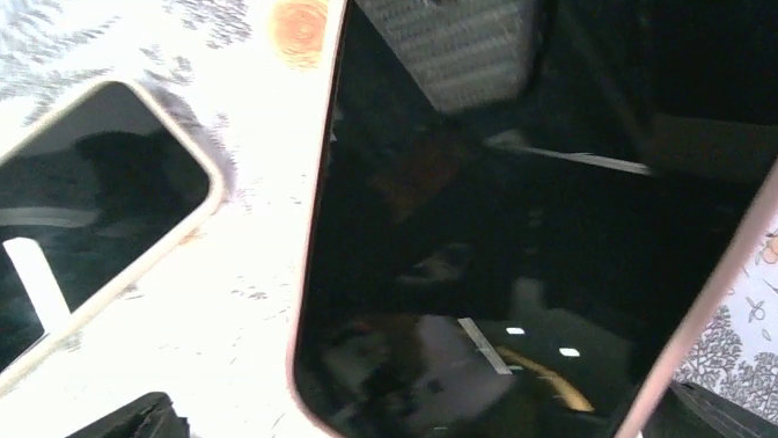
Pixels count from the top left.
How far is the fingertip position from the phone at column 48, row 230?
19.4 centimetres
